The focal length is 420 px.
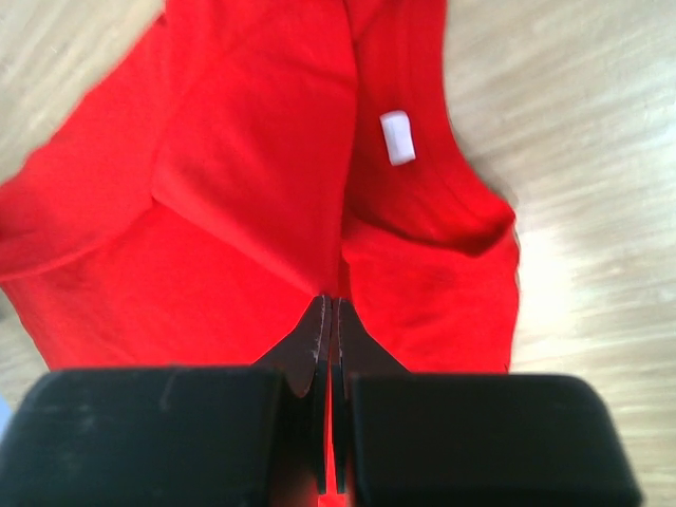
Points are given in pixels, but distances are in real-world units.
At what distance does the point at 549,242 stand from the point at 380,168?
10.5 cm

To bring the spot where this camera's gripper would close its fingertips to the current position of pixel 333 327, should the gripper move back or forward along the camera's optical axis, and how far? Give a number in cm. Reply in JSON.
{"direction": "back", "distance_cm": 4.0}

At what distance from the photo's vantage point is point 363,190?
0.847 ft

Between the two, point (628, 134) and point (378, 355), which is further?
point (628, 134)

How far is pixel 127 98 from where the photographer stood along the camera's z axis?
0.32 metres

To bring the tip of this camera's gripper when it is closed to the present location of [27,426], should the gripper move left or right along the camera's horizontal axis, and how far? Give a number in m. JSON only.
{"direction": "left", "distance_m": 0.022}

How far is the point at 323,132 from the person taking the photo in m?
0.23

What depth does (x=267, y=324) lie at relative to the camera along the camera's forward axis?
0.35 meters

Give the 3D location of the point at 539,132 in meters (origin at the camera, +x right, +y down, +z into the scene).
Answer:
(0.103, -0.062, 0.211)

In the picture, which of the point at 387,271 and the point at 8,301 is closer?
the point at 387,271

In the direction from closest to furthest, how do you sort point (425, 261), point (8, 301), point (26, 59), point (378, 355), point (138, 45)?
point (378, 355), point (425, 261), point (138, 45), point (26, 59), point (8, 301)

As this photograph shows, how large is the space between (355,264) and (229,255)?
0.11 metres

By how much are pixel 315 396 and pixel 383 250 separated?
206 millimetres

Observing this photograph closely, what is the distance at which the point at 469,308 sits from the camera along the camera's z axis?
26.0 cm

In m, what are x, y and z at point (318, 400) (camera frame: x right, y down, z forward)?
(-0.003, 0.022, 0.062)

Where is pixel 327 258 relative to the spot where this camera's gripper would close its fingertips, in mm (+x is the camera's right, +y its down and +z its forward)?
(-3, -15, 63)

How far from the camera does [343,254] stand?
10.90 inches

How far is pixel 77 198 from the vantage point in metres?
0.38

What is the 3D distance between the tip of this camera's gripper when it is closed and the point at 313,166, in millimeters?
104

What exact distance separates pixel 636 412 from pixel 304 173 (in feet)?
0.79

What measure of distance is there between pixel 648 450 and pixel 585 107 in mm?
208

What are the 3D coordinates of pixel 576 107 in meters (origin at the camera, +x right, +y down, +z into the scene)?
(0.116, -0.071, 0.200)

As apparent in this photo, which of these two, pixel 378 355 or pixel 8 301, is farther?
pixel 8 301

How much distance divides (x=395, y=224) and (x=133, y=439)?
0.23 metres

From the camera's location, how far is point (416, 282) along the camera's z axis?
10.59 inches

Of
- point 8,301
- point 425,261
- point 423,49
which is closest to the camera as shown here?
point 423,49

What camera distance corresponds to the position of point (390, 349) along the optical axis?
29.7cm
